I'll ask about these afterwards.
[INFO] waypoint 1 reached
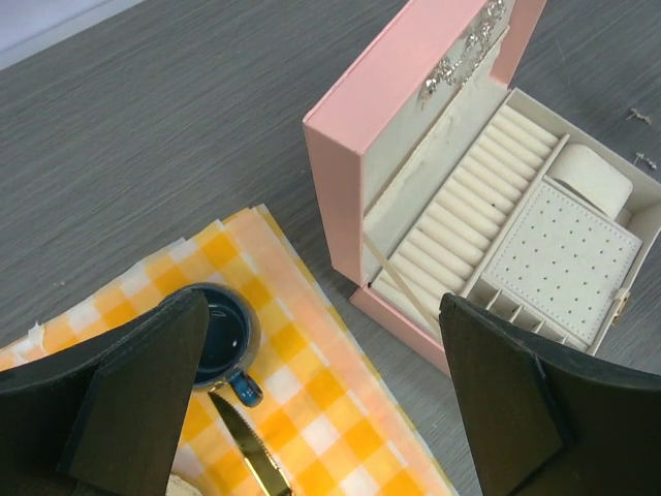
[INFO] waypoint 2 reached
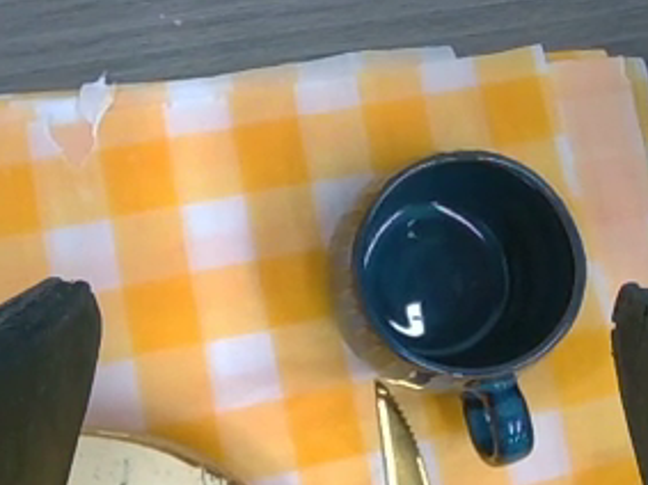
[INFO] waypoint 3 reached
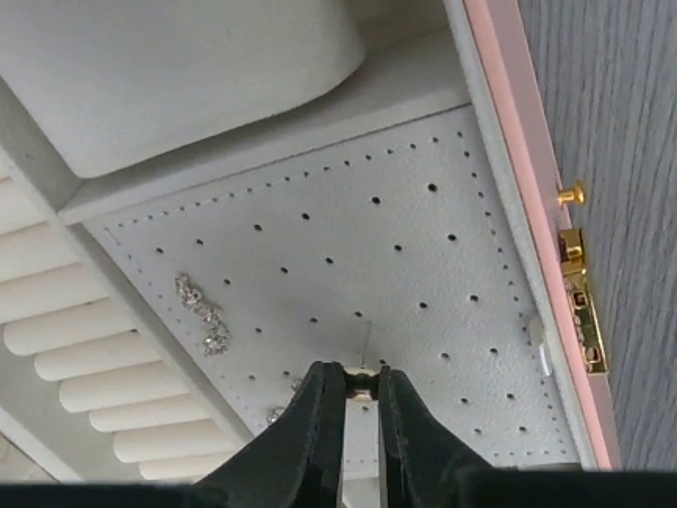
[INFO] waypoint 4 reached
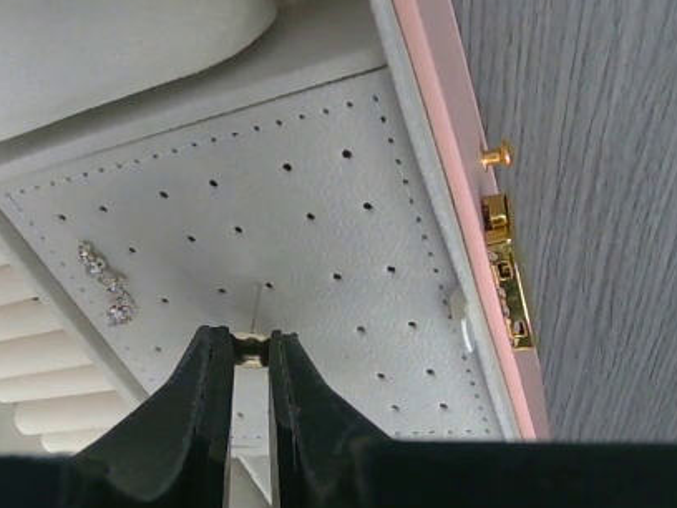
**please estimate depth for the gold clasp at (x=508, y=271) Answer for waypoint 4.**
It's roughly 5.2 inches from the lens.

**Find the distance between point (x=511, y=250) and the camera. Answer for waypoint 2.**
Maybe 13.1 inches.

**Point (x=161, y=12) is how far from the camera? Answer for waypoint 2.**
13.9 inches or so.

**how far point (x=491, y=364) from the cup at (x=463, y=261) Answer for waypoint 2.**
Close to 2.6 inches.

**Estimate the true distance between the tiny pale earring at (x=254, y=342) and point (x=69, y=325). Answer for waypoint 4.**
~2.0 inches

